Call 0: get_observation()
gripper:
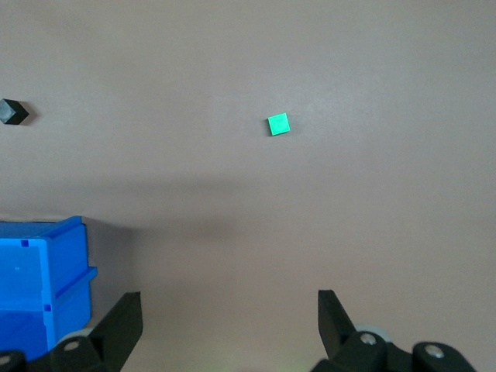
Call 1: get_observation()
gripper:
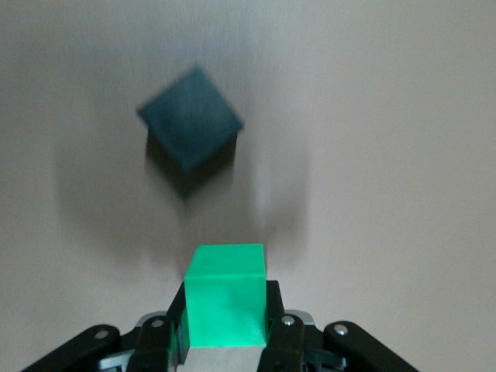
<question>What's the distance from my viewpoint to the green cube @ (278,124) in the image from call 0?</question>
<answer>About 57.3 cm.</answer>
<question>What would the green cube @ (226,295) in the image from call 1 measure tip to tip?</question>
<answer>My estimate is 4.7 cm.</answer>
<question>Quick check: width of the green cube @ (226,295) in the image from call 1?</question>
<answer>The green cube @ (226,295) in the image from call 1: about 3.4 cm.</answer>
